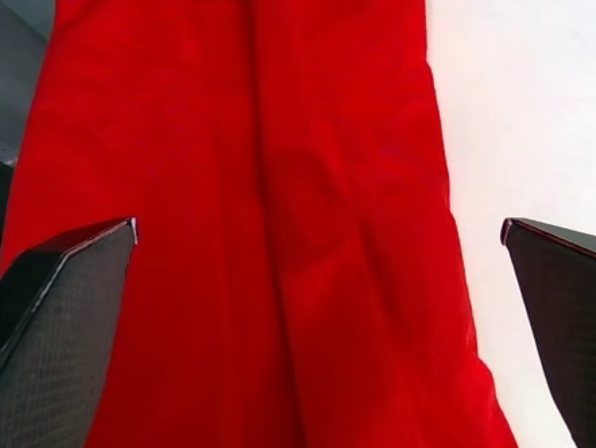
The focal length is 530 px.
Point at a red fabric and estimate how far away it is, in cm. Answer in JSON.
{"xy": [235, 97], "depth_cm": 20.8}
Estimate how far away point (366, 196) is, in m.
0.187
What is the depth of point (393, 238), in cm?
17.8
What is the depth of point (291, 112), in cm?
19.8
